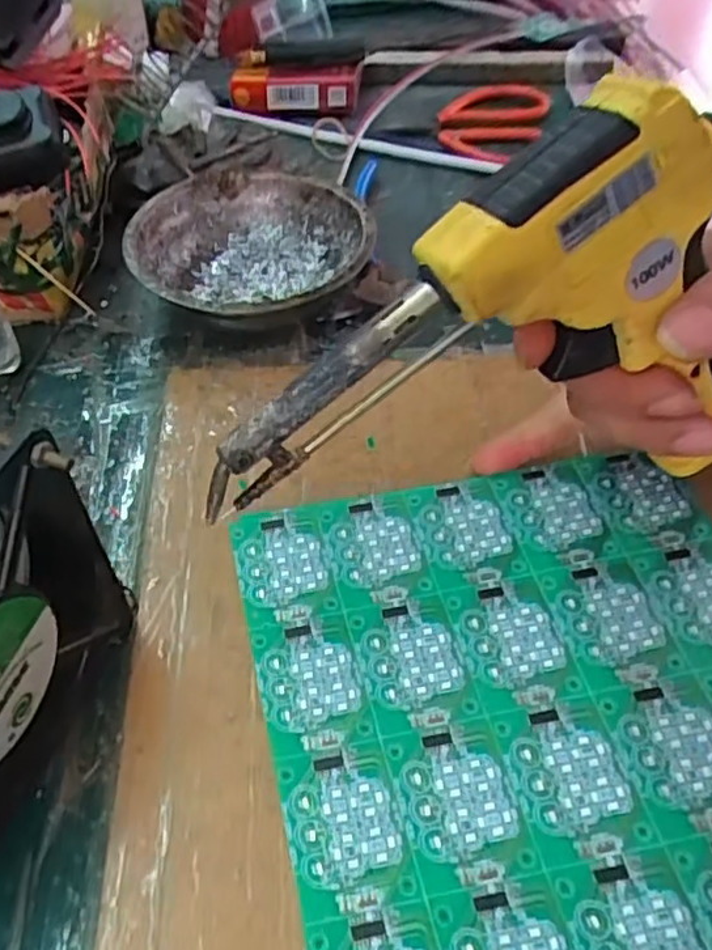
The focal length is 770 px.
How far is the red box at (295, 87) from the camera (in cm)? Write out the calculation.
Opposite edges: (229, 90), (358, 90)
True size ≈ 9.1 cm
Size in pixels = 358 - 229 = 129 px
Depth = focal length × true size / size in pixels = 770 × 9.1 / 129 = 54.3 cm
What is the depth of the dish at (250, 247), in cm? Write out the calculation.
Opposite edges: (122, 240), (372, 257)
True size ≈ 13.4 cm
Size in pixels = √((372 - 122)² + (257 - 240)²) = 251 px
Depth = focal length × true size / size in pixels = 770 × 13.4 / 251 = 41.1 cm
